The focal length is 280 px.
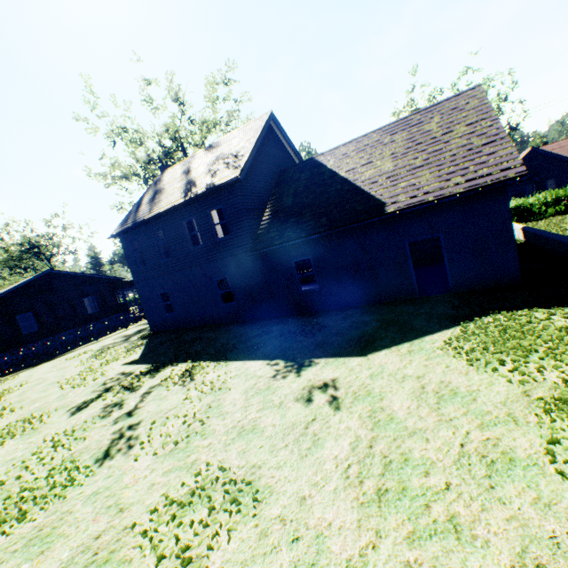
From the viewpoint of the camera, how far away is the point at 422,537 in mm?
2926

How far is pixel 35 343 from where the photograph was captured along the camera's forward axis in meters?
23.5

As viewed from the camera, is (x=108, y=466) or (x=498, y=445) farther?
(x=108, y=466)

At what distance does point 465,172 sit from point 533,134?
10165 centimetres

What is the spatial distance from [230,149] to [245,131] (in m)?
1.75

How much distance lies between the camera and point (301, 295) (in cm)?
1340

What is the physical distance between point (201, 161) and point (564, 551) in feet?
67.7

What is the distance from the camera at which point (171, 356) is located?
12234 mm

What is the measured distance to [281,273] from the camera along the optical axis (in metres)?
13.6

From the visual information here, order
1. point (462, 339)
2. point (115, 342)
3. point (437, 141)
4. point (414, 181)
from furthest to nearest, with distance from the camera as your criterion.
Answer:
point (115, 342)
point (437, 141)
point (414, 181)
point (462, 339)

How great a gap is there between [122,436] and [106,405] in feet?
8.92

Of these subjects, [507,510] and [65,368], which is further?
[65,368]

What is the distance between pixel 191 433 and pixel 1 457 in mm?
5360

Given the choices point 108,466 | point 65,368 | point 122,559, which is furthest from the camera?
point 65,368

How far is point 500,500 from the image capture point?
121 inches

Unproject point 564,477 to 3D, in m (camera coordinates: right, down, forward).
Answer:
(3.07, 2.12, 3.12)

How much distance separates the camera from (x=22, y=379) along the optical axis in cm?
1578

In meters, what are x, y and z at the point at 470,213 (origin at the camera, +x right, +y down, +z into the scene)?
(6.30, -2.38, 9.58)

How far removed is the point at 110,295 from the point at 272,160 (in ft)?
74.3

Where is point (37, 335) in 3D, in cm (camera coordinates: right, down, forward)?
(-2056, 433, 2370)

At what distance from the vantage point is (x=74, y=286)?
26562mm

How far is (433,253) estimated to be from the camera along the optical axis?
17.2 metres

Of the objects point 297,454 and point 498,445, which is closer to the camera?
point 498,445
